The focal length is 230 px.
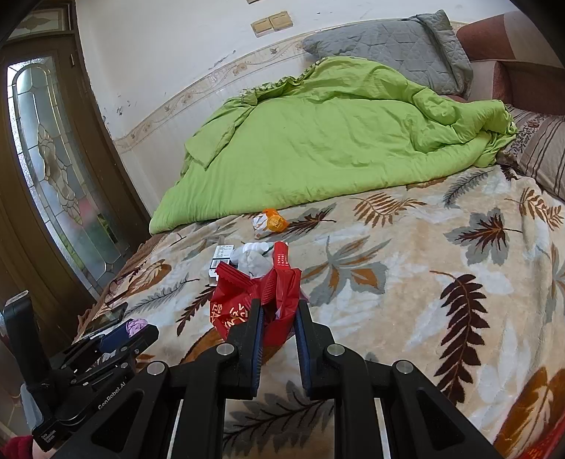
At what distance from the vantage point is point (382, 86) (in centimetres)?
57.4

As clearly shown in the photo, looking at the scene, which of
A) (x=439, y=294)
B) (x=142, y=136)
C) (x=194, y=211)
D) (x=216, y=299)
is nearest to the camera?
(x=216, y=299)

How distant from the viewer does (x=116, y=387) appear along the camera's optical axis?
0.320 ft

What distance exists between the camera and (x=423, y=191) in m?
0.42

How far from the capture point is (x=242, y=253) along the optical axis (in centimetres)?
33.3

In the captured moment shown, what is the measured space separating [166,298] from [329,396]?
0.43 meters

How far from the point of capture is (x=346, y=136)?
1.946 ft

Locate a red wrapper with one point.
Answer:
(258, 298)

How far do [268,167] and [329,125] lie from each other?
0.22m

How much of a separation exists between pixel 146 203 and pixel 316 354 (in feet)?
4.47

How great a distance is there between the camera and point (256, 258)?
0.990 ft

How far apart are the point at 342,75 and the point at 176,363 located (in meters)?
0.87

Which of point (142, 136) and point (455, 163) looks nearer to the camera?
point (455, 163)

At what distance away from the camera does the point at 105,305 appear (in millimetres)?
451

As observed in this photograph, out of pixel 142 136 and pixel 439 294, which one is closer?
pixel 439 294

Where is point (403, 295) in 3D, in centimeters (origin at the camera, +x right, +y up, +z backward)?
(14.2, -7.4, -22.9)

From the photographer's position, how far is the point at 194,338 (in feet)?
0.91

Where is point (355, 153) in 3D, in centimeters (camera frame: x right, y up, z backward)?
(19.7, 20.9, -56.9)
